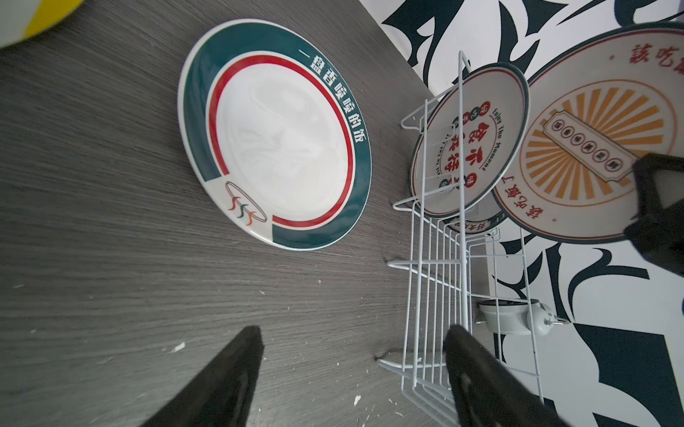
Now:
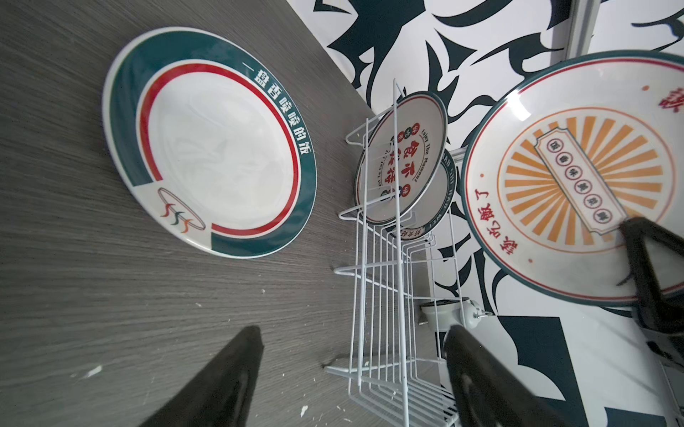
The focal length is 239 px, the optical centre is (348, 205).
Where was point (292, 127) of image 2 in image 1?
[347, 114]
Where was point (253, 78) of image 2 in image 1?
[309, 65]
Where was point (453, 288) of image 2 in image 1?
[518, 287]
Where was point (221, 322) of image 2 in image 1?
[281, 310]
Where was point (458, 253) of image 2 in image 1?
[526, 248]
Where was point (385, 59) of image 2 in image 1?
[447, 30]
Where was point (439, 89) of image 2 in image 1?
[513, 58]
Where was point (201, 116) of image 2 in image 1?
[261, 108]
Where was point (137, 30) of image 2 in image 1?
[204, 27]
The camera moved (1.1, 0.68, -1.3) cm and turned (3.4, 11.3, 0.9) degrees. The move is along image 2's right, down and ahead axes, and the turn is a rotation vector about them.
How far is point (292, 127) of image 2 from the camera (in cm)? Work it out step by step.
Same point in image 1: (347, 114)
Lens distortion: small
Without the rotation = (347, 114) rotated by (-3.4, -11.3, -0.9) degrees = (298, 129)
Parallax in x = 298 - 292 = 6 px, too small to triangulate
Depth by eye: about 29.9 cm
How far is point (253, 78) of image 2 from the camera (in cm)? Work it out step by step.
Same point in image 1: (309, 65)
Lens distortion: small, but non-square pixels can throw off triangulation
Depth by eye: about 26.5 cm
